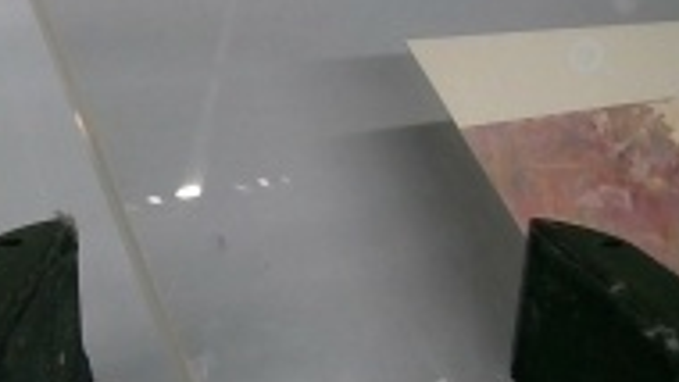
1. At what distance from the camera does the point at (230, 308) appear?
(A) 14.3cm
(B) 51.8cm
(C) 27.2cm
(A) 14.3cm
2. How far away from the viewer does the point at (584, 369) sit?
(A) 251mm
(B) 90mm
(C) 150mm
(B) 90mm
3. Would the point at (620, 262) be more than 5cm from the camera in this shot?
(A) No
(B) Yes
(B) Yes
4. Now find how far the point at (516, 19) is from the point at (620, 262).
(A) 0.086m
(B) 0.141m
(B) 0.141m
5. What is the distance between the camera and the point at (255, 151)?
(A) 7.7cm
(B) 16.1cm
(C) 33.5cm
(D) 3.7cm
(B) 16.1cm
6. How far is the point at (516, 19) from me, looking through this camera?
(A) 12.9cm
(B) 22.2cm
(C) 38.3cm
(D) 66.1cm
(B) 22.2cm
